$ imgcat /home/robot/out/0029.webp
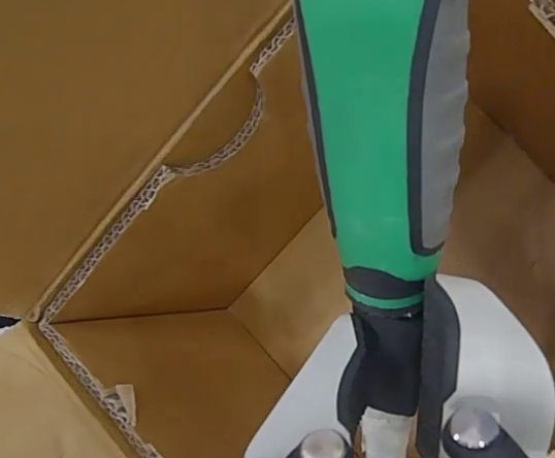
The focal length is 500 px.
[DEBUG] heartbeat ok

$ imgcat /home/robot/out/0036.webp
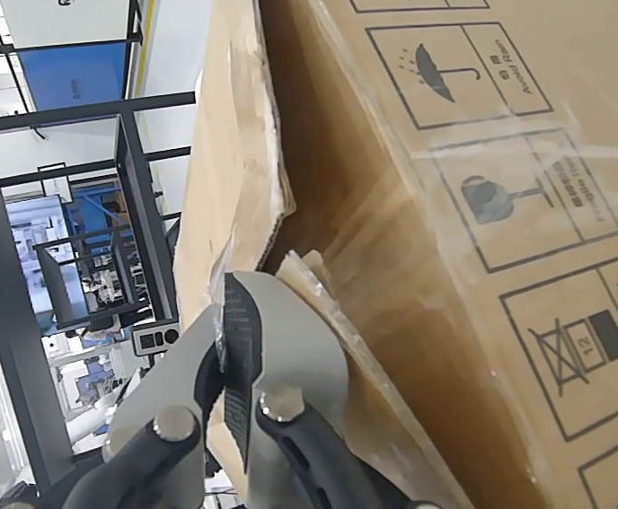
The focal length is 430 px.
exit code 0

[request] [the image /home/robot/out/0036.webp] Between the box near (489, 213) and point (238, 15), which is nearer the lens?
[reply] box near (489, 213)
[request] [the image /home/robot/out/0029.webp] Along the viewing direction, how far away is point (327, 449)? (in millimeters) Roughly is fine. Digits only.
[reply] 81
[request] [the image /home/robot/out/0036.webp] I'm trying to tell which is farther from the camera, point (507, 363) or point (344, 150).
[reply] point (344, 150)
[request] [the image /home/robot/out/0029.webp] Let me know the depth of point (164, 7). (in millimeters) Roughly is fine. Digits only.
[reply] 176
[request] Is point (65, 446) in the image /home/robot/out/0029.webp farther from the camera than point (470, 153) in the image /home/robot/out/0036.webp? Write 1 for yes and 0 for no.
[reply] 1
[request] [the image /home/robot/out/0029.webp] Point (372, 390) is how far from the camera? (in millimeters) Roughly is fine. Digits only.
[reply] 117
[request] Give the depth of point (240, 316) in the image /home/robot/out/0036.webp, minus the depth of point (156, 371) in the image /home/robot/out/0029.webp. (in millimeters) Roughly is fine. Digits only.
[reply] -159
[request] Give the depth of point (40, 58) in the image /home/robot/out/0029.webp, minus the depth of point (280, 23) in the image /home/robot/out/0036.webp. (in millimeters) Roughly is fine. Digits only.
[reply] 43
